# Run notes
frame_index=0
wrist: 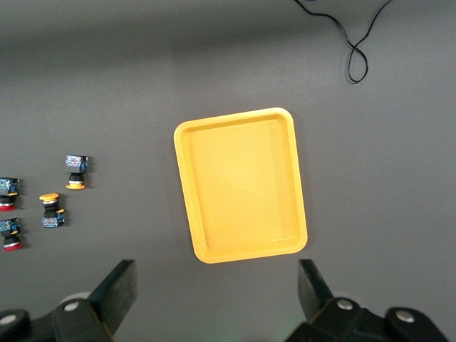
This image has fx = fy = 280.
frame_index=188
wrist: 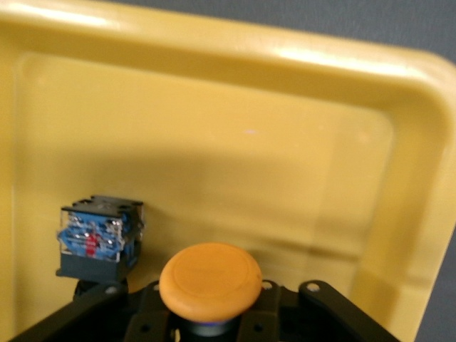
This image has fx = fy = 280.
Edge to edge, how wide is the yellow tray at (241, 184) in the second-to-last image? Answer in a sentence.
That'd be about 26.9 cm.

